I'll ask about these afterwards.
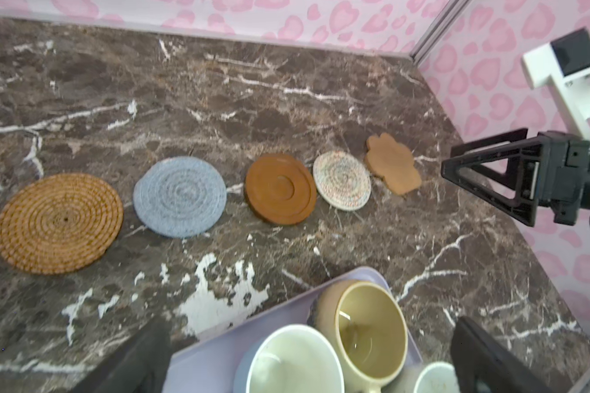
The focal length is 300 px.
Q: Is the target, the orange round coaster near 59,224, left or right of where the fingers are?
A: left
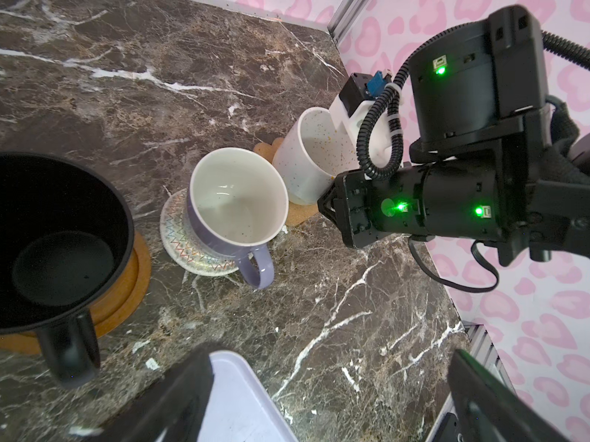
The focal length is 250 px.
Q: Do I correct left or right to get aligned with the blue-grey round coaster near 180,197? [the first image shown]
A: left
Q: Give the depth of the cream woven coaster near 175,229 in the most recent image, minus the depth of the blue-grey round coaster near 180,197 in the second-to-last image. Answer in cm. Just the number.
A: -11.4
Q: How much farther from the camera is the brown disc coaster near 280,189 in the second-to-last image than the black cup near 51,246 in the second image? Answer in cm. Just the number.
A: 23.7
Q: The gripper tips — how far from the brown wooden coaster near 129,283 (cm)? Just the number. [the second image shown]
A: 22.0
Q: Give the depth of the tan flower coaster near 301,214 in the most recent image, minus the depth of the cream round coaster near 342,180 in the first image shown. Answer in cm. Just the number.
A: -13.3
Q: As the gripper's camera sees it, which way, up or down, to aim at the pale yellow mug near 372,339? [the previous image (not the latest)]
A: down
